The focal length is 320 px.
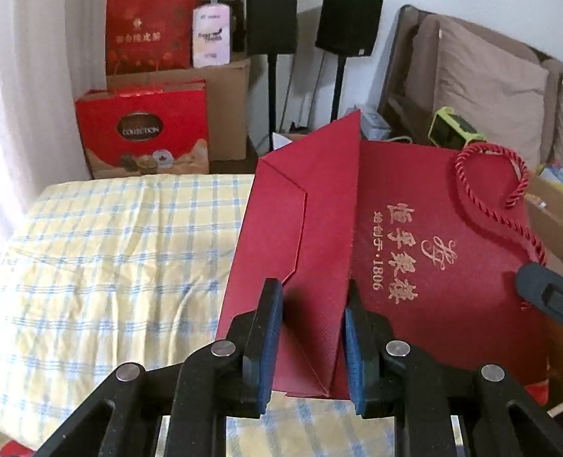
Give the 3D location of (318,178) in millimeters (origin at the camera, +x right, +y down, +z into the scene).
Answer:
(18, -24, 152)

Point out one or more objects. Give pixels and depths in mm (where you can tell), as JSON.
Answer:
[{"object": "twisted red cord handle", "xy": [476, 201]}, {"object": "yellow checked cloth", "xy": [108, 257], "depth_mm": 327}, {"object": "dark red paper gift bag", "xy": [429, 247], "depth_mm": 143}]

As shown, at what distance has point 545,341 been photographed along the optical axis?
106 millimetres

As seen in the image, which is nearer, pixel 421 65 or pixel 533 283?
pixel 533 283

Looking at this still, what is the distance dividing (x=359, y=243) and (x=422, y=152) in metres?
0.08

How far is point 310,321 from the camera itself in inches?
4.49

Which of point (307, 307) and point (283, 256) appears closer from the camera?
point (307, 307)

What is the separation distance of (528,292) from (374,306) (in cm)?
8.0

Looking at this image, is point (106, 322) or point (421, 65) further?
point (421, 65)

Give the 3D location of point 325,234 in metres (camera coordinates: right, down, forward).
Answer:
(0.018, 0.002, 0.131)

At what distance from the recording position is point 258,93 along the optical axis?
1.06 meters

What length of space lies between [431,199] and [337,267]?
0.257ft

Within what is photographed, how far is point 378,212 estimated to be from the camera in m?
0.15

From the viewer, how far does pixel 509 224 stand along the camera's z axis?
14.1cm

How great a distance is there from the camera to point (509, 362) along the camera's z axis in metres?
0.11

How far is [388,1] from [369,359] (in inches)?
47.89

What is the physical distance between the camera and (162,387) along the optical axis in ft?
0.24

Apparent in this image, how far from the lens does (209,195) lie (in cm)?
42.9
